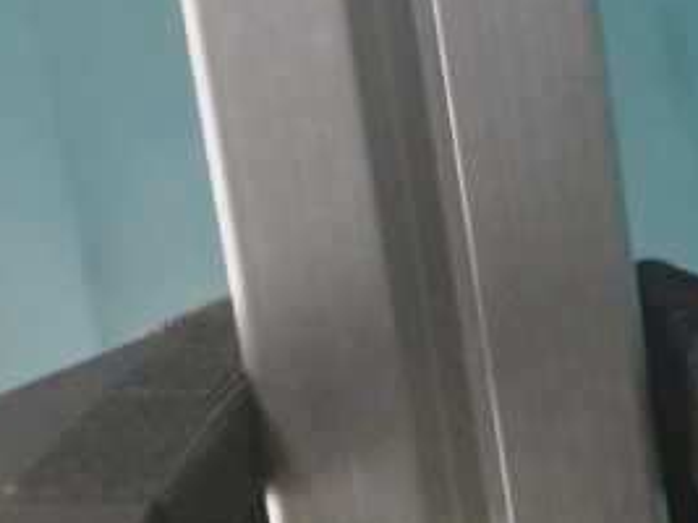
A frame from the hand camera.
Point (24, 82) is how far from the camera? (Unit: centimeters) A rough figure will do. about 55 cm
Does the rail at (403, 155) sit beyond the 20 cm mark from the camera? no
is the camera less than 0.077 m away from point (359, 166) no
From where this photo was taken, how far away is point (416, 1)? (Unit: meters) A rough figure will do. about 0.11 m
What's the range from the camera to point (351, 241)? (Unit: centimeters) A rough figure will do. about 11 cm
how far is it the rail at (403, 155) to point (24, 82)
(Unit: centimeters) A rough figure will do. about 45 cm
